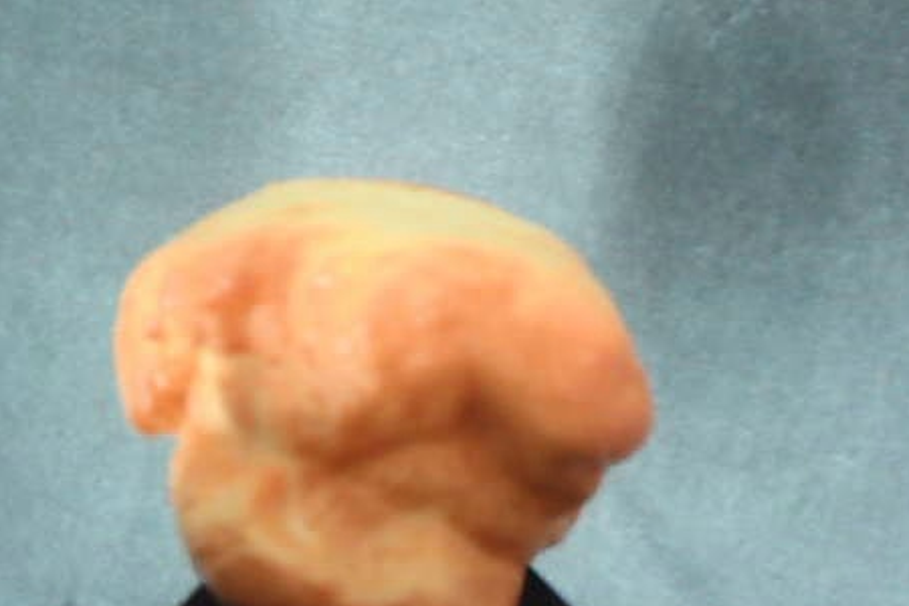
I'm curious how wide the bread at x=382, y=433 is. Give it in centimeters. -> about 4.5 cm
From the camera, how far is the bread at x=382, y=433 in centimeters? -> about 7.2 cm
